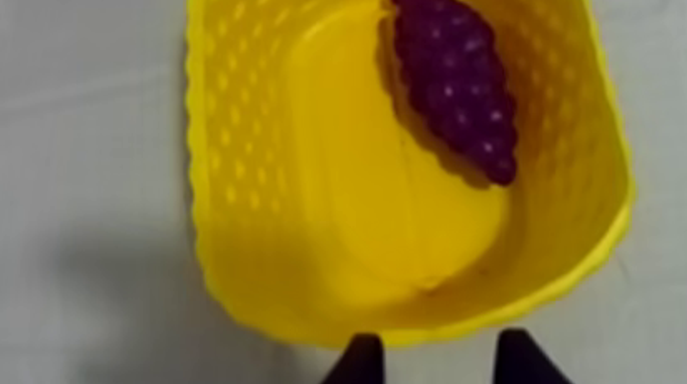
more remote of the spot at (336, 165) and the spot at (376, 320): the spot at (336, 165)
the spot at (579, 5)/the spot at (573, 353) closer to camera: the spot at (579, 5)
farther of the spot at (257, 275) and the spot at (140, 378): the spot at (140, 378)
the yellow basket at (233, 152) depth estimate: 0.334 m
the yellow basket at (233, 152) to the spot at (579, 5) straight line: 0.188 m
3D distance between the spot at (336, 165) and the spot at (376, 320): 0.113 m
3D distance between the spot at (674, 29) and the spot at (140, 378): 0.418 m
